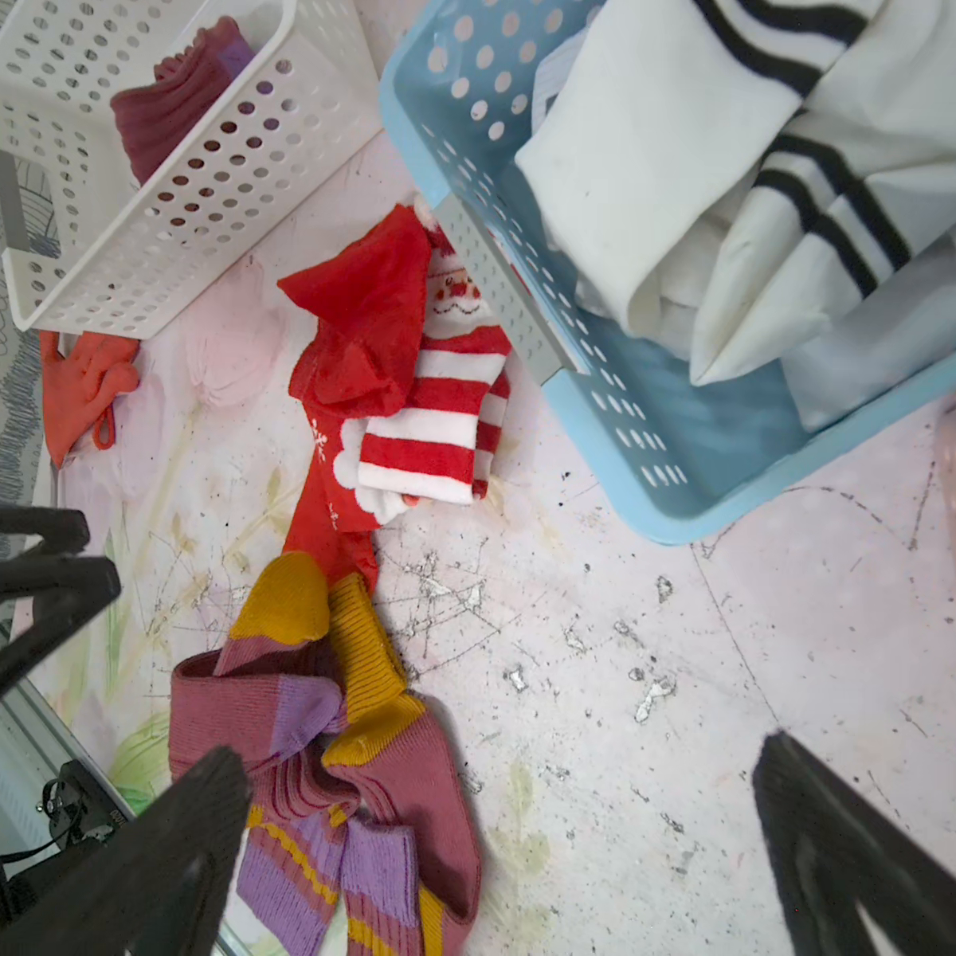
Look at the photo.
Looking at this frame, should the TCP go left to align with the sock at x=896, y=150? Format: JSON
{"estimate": false}
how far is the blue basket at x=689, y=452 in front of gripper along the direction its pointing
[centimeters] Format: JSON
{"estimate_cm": 15}
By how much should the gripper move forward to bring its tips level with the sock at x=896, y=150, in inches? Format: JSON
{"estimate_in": 4}
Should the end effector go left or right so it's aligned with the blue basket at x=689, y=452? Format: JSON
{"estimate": "right"}
